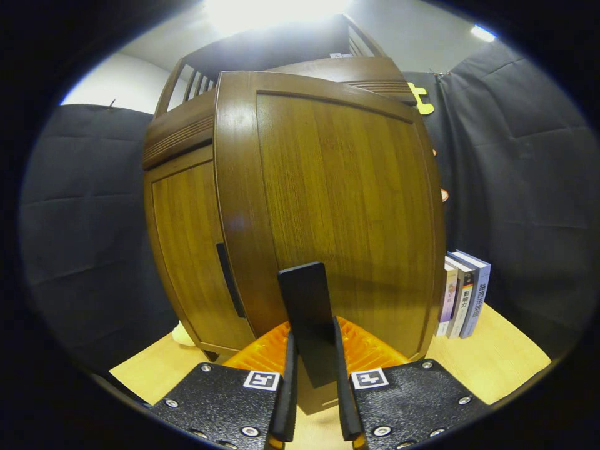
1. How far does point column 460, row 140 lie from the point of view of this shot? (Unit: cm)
Around 69.3 centimeters.
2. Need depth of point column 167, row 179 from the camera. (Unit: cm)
Depth: 32.7 centimeters.
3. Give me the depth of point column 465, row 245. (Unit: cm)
It's about 73.7 centimeters away.
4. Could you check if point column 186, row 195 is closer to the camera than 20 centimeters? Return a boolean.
False
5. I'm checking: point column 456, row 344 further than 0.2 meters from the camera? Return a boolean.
True
